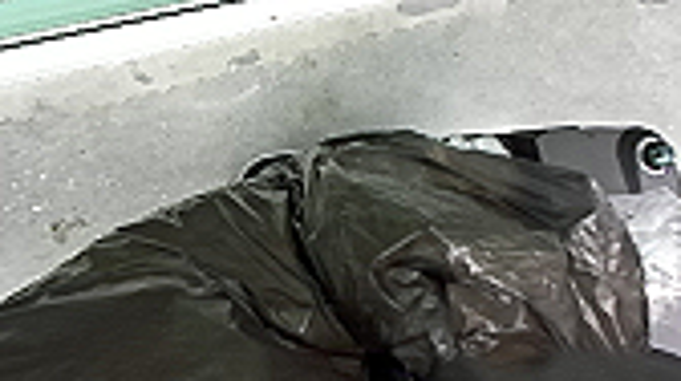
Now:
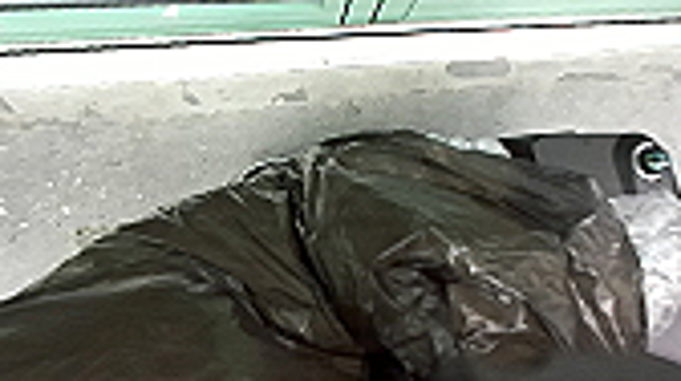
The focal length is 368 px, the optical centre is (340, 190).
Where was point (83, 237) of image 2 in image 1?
[58, 232]
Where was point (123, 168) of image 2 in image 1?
[87, 156]
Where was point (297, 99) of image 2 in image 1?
[252, 60]
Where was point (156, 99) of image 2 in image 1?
[107, 83]
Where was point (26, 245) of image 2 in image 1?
[4, 248]
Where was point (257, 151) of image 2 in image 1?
[220, 119]
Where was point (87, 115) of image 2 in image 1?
[40, 110]
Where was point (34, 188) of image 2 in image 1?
[1, 191]
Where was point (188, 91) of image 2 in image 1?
[139, 70]
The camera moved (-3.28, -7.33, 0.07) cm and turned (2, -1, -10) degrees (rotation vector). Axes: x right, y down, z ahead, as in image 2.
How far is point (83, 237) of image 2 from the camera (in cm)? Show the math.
Same point in image 1: (58, 232)
Lens distortion: small
With the camera's turn undone = (58, 232) rotated by (-2, 1, 10) degrees = (63, 196)
Parallax in y = 196 - 237 = -41 px
Pixels from centre = 196 - 190 = 6 px
Depth = (focal length * move down - pixels from centre * move ahead) / parallax = (368 * (-7.33) - 6 * 0.07) / (-41) = (-2697.44 - 0.42) / (-41) = -2697.86 / (-41) = 65.8 cm
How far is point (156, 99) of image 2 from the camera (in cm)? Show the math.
Same point in image 1: (107, 83)
Lens distortion: small
With the camera's turn undone = (107, 83) rotated by (-2, 1, 10) degrees = (139, 60)
Parallax in y = 60 - 99 = -39 px
Pixels from centre = 60 - 190 = -130 px
Depth = (focal length * move down - pixels from centre * move ahead) / parallax = (368 * (-7.33) - (-130) * 0.07) / (-39) = (-2697.44 - (-9.1)) / (-39) = -2688.34 / (-39) = 68.9 cm
